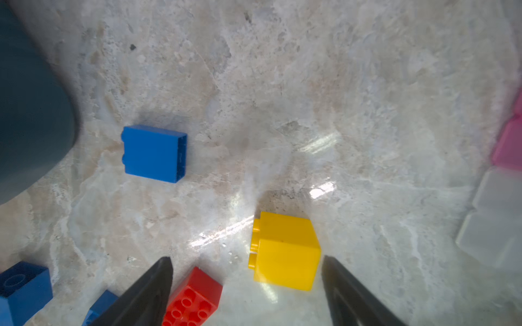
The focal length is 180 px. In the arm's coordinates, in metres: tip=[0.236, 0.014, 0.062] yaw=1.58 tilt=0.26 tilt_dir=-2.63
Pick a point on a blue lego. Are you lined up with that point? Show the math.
Blue lego: at (155, 156)
Going straight down, the gripper lands at: (254, 214)
Error right in the picture: about -0.067 m
Error up in the picture: about 0.045 m
Picture right, in the arm's axes = (cos(yaw), sin(yaw)) = (cos(1.58), sin(1.58)) = (-0.009, 1.000)
Picture up, in the arm's axes = (-sin(yaw), cos(yaw)) = (-1.000, -0.009)
Move = error right * picture right + error up * picture up = -0.067 * (-0.009, 1.000) + 0.045 * (-1.000, -0.009) = (-0.044, -0.067) m
New position = tip + move = (0.236, 0.014) + (-0.044, -0.067) = (0.192, -0.053) m
Length of the move = sqrt((-0.044)^2 + (-0.067)^2) = 0.080 m
Lined up (within 0.02 m)? 0.080 >= 0.02, so no
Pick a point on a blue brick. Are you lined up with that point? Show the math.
Blue brick: at (107, 298)
Going straight down, the gripper lands at: (254, 214)
Error right in the picture: about -0.143 m
Error up in the picture: about -0.094 m
Picture right, in the arm's axes = (cos(yaw), sin(yaw)) = (cos(1.58), sin(1.58)) = (-0.009, 1.000)
Picture up, in the arm's axes = (-sin(yaw), cos(yaw)) = (-1.000, -0.009)
Move = error right * picture right + error up * picture up = -0.143 * (-0.009, 1.000) + (-0.094) * (-1.000, -0.009) = (0.095, -0.142) m
New position = tip + move = (0.236, 0.014) + (0.095, -0.142) = (0.331, -0.128) m
Length of the move = sqrt(0.095^2 + (-0.142)^2) = 0.171 m
Lined up (within 0.02 m)? 0.171 >= 0.02, so no
